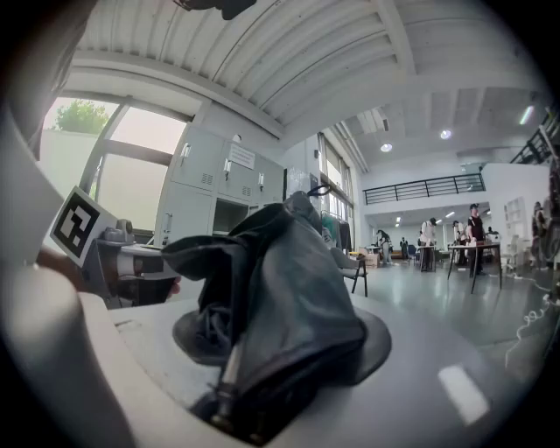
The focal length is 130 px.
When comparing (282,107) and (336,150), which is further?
(336,150)

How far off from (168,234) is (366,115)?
5318 mm

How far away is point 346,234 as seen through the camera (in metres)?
2.71

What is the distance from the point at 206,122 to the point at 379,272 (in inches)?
192.91

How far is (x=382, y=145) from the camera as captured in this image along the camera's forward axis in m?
3.77

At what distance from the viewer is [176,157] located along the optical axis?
0.61m

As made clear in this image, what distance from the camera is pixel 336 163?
4283 millimetres

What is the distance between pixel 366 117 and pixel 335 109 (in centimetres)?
335.5

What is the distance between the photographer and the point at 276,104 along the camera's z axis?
1.44m

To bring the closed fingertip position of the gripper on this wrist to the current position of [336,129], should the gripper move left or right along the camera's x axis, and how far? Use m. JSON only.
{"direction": "right", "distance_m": 1.857}

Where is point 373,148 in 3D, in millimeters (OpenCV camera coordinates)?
(3517, -2873, 4034)

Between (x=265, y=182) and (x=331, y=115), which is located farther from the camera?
(x=331, y=115)

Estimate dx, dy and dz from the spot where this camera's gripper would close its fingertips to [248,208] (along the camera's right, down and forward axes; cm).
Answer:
(-25.8, -17.2, 93.5)

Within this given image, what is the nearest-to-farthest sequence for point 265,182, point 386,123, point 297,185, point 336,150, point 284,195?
point 265,182 → point 284,195 → point 297,185 → point 386,123 → point 336,150

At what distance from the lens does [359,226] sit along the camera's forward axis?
14.859 feet

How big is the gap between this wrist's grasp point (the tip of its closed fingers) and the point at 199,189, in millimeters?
822

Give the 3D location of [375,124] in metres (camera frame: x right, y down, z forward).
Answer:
(3.100, -3.237, 3.156)

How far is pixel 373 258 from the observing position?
13.174 ft

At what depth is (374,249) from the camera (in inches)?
178.87

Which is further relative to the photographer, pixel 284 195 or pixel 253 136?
pixel 253 136

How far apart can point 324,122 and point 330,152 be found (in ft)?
9.95

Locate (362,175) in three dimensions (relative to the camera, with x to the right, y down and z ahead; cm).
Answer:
(358.1, -211.1, 507.0)

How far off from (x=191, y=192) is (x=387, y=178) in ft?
20.55

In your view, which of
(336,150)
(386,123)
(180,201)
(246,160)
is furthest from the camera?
(336,150)

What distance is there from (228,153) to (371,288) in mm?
3042

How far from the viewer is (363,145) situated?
4.07 meters
